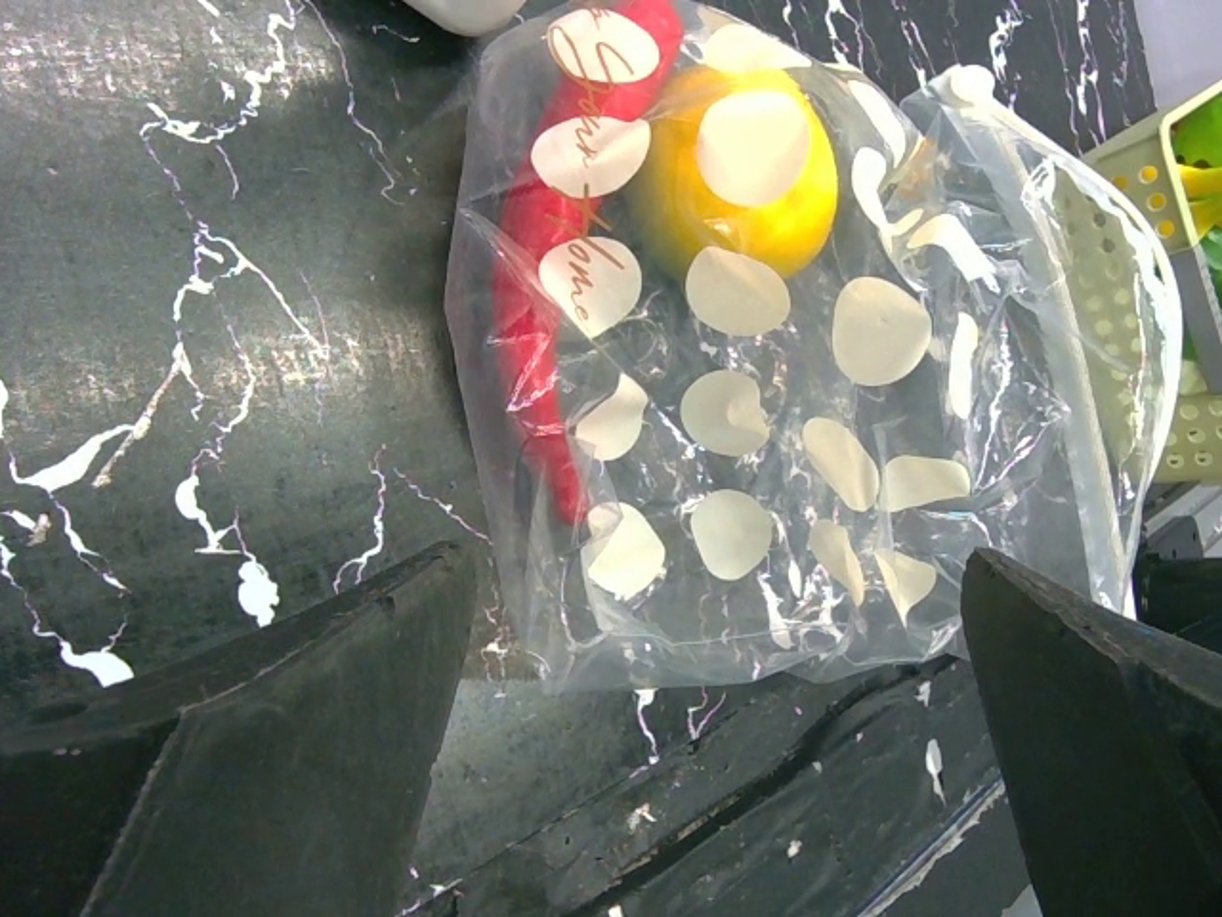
Were the photo reflected across its horizontal midline, where would the bag at pixel (812, 306) end up, left or right?
Answer:
Right
Suppose the red chili at pixel (548, 218) slid a tiny bit left within the picture. Would its on-screen distance from the yellow fruit at pixel (762, 153) grow?
Answer:
Yes
If the arm was aimed at the yellow fruit at pixel (762, 153) but stopped at the red chili at pixel (548, 218), on which side of its target did it miss, right or left?
Answer:
Left
